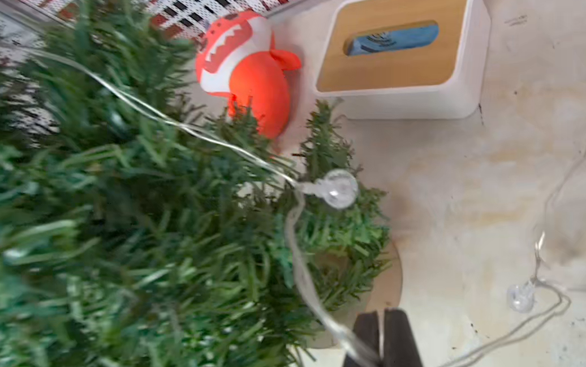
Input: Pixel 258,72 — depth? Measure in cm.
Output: around 51.7 cm
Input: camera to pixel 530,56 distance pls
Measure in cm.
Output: around 32.2 cm
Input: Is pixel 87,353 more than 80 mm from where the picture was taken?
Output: yes
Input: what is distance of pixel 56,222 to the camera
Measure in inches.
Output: around 6.4 in
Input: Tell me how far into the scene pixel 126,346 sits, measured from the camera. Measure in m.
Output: around 0.171 m
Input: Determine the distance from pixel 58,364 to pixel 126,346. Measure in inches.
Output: around 1.3 in
